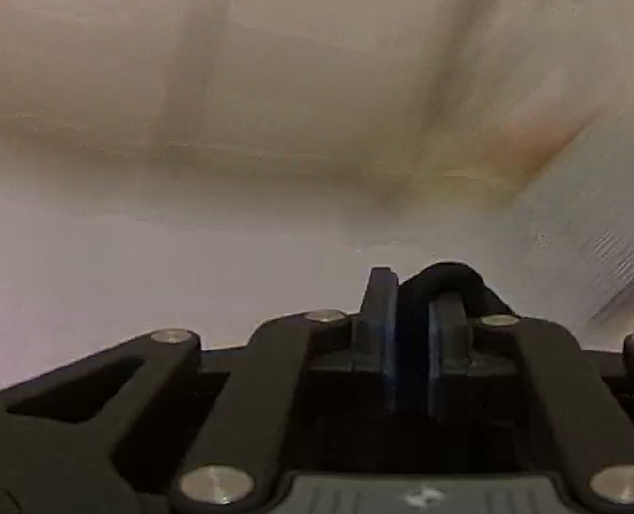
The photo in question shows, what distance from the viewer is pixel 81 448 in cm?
7.3

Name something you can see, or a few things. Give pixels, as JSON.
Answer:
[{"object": "black garment", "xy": [449, 274]}]

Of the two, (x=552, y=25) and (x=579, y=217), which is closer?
(x=579, y=217)

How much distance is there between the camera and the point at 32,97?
6.408 ft

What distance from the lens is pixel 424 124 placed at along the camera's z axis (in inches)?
90.76

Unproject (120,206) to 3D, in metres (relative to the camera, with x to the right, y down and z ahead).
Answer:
(-0.332, -0.076, 1.169)

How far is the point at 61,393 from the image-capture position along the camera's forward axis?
8.7 cm

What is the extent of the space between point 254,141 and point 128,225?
1.116 meters

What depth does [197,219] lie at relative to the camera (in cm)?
120.9

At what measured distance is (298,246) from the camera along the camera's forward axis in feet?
3.961

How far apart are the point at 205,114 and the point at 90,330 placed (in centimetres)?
133.4

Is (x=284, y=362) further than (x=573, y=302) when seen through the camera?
No

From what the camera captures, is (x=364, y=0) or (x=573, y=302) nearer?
(x=573, y=302)

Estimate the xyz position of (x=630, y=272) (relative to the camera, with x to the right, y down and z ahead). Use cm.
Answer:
(54.5, 4.1, 116.3)

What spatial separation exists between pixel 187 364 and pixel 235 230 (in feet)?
3.667

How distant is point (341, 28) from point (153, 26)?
57.5 centimetres

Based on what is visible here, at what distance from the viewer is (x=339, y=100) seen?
2198mm

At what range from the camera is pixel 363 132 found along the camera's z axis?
2273mm
